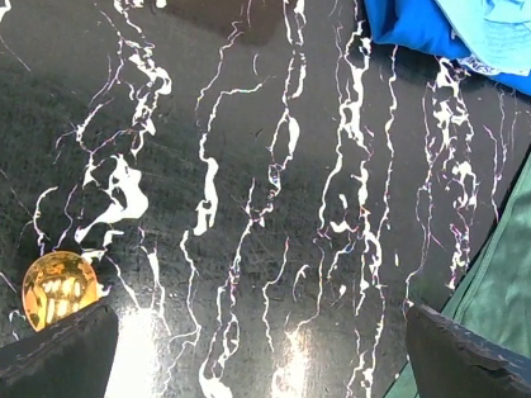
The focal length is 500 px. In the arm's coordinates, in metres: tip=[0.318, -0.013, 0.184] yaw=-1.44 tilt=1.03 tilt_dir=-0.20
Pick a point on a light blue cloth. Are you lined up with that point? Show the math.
Light blue cloth: pixel (524, 1)
Going straight down, the gripper lands at: (131, 302)
Gap right in the image ≈ 0.327 m
Gap up in the image ≈ 0.269 m
Image right, in the arm's axes = (cos(yaw), sin(yaw)) = (cos(-1.44), sin(-1.44)) = (0.130, -0.991)
Image up, in the arm's axes = (-sin(yaw), cos(yaw)) = (0.991, 0.130)
Move = gap right · image right + gap up · image up = 0.327 · (0.130, -0.991) + 0.269 · (0.991, 0.130) = (0.309, -0.289) m
Goal = tip + move = (0.318, -0.013) + (0.309, -0.289) = (0.627, -0.302) m
Distance to move = √(0.309² + (-0.289)²) = 0.423 m
Lined up (within 0.02 m)? 0.423 ≥ 0.02, so no
